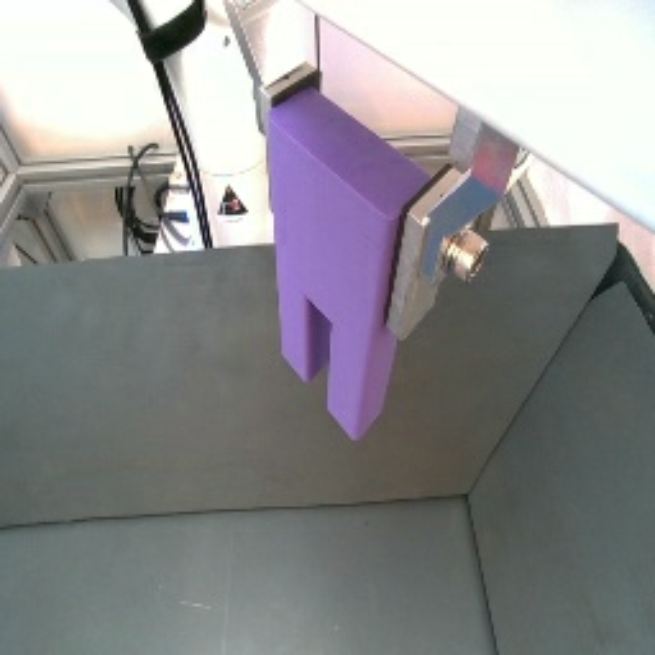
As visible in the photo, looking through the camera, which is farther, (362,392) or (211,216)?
(211,216)

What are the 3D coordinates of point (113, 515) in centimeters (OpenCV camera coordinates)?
(-22.1, 14.9, 42.6)

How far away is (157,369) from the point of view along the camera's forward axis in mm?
402

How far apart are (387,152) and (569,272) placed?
34.6 cm

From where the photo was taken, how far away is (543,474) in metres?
0.37

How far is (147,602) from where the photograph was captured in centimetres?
39.0

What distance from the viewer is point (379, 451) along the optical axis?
0.41 metres

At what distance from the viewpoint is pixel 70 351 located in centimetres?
39.9

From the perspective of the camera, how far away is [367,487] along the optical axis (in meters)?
0.42

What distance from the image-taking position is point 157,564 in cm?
40.8

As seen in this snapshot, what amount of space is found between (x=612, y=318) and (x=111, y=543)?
0.53 m

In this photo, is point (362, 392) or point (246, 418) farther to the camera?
point (246, 418)

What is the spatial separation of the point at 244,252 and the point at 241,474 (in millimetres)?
173

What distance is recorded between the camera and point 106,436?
412mm

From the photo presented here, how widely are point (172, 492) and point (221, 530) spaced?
0.196 feet

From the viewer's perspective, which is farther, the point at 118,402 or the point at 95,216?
the point at 95,216

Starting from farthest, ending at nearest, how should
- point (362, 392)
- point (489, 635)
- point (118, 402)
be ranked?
1. point (118, 402)
2. point (489, 635)
3. point (362, 392)

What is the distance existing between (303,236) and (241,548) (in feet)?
1.12

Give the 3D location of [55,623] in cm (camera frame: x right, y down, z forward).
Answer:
(-25.6, 21.3, 38.4)

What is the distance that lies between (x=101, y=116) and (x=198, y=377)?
58.2 cm

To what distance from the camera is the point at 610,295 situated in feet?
1.24

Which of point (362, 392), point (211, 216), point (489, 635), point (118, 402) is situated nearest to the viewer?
point (362, 392)

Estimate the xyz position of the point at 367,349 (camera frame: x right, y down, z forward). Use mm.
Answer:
(17, 5, 142)
